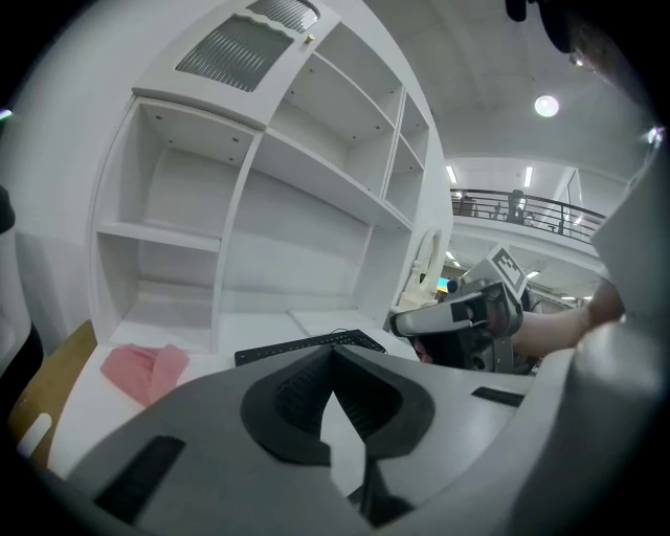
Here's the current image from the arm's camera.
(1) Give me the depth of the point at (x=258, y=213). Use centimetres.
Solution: It's roughly 49.9 cm from the lens.
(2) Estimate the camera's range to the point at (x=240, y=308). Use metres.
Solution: Looks like 0.513 m.
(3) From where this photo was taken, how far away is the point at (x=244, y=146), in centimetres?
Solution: Around 27.7 cm.
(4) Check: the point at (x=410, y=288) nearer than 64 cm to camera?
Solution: nope
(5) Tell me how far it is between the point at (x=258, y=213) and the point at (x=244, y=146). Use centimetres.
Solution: Close to 24.6 cm.
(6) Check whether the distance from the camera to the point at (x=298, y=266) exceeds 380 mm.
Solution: yep
